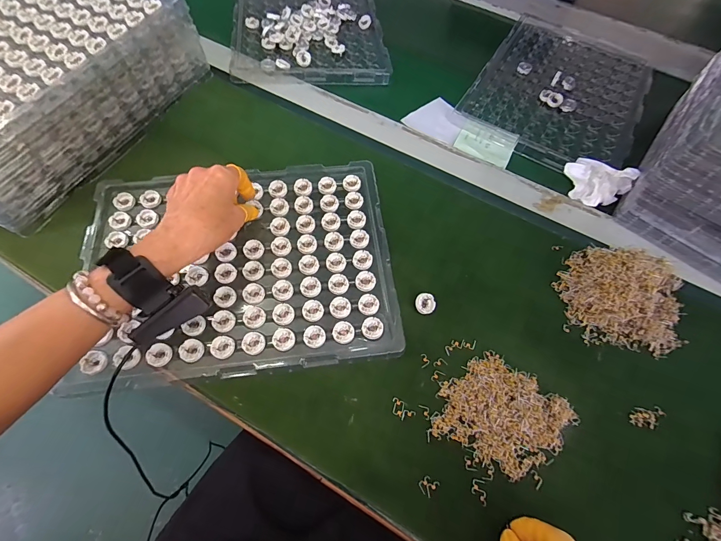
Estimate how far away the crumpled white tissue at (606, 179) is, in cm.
46.2
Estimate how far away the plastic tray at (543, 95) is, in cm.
57.7
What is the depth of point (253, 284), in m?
0.385
